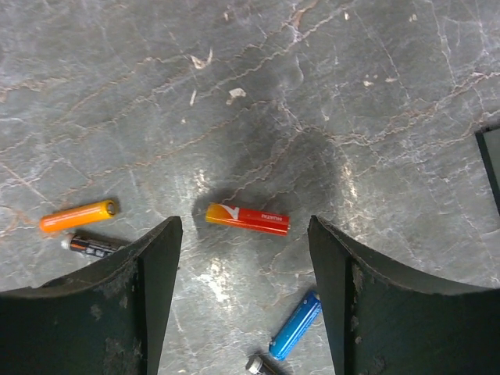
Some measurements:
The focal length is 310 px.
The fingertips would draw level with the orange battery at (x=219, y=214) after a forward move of 9 mm.
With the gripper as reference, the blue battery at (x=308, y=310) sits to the right.
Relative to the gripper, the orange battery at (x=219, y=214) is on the left.
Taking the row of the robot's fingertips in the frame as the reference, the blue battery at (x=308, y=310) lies below it.
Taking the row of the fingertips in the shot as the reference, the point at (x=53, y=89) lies above it.
